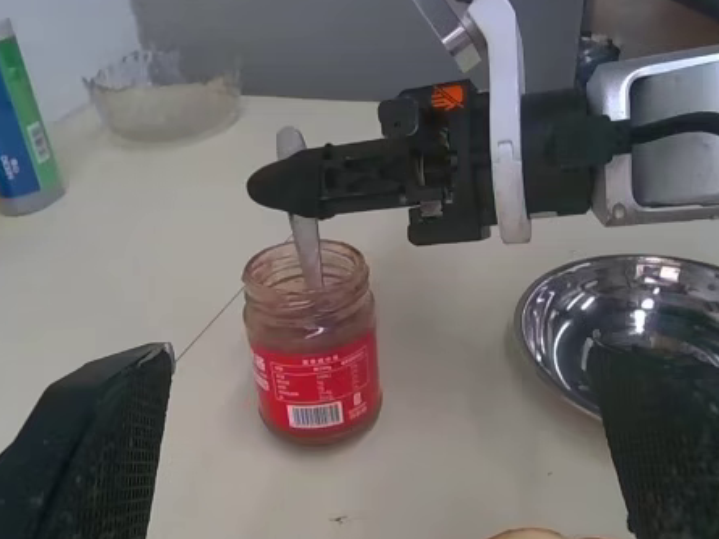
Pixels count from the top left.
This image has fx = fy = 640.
Q: Where in the image can you see the spoon?
A: (304,246)
Q: Locate the jam and estimate the distance from the camera (m).
A: (311,341), 0.25 m
Q: At what distance from the camera does the point at (656,79) appear? A rough figure will do.
A: ~0.21 m.
Q: Is the point at (33,173) more remote from the camera than the point at (579,265)?
A: Yep.
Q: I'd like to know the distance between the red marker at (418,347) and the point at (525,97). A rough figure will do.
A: No red marker visible.
